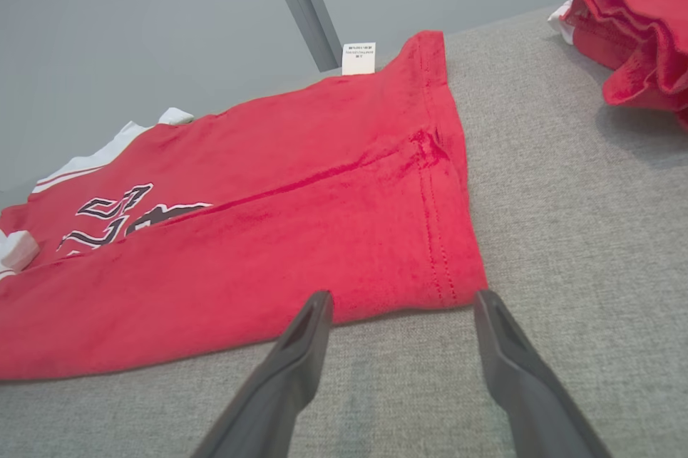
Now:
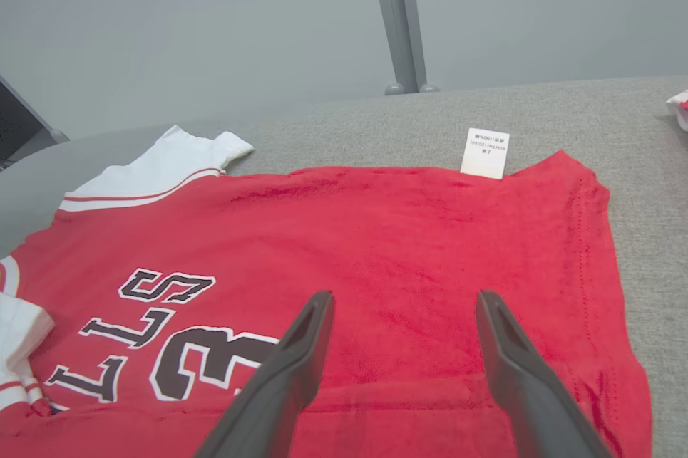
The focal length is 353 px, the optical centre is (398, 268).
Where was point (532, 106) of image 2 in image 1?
hidden
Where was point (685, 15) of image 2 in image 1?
out of view
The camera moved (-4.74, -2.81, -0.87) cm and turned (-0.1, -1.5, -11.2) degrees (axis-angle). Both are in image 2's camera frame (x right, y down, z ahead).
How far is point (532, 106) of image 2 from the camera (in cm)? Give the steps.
Same point in image 1: hidden, so can't triangulate
Estimated depth ~ 28.4 cm
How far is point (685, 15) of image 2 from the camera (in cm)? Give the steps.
Same point in image 1: out of view, so can't triangulate
Estimated depth ~ 44.2 cm
